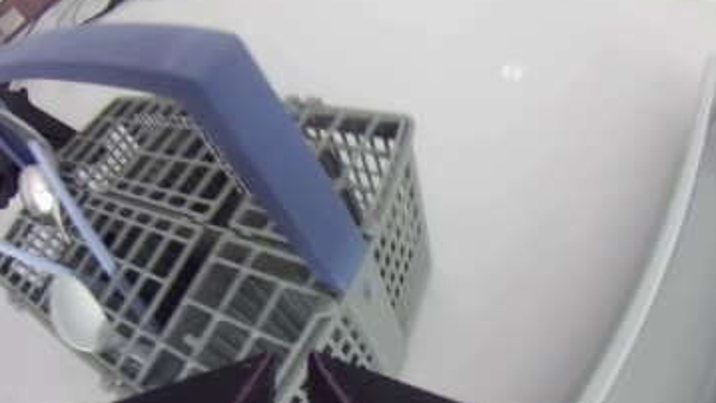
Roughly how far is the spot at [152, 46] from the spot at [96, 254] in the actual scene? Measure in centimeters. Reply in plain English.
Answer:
Around 12.5 cm, point to point.
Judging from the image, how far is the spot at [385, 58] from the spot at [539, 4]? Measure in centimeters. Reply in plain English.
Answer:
Just about 18.7 cm.
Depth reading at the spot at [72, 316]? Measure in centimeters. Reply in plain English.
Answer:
It's roughly 16.0 cm from the lens.
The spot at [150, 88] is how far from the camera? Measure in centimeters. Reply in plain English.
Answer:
I'd estimate 9.0 cm.
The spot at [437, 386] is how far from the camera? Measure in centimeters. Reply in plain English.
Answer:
23.0 cm or so.
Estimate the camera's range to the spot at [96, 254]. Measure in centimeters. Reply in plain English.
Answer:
I'd say 17.6 cm.
